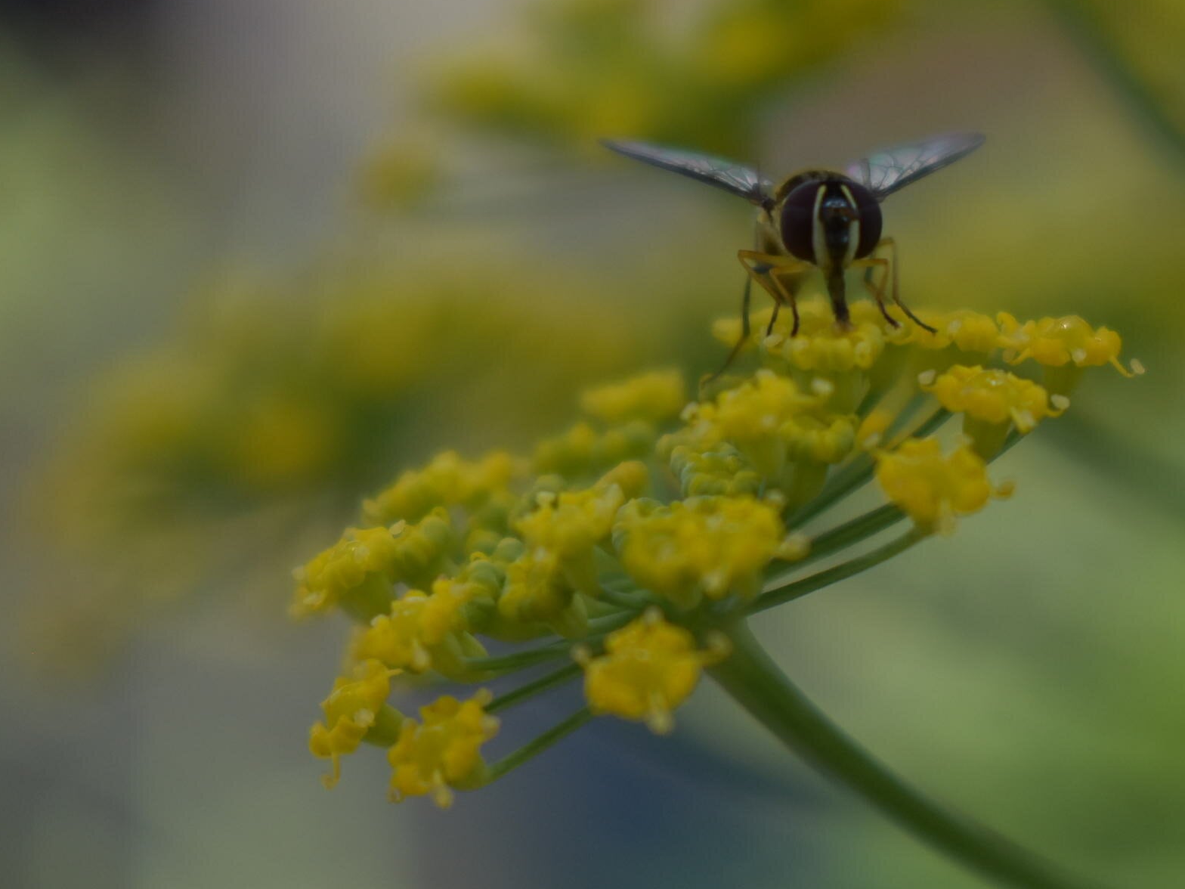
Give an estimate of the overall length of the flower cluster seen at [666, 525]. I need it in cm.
I'd say 3.0 cm.
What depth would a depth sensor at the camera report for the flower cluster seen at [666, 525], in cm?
Roughly 9.7 cm.
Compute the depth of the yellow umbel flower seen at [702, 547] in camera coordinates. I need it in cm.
Roughly 9.5 cm from the viewpoint.
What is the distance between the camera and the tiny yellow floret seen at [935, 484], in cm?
It's 9.7 cm away.
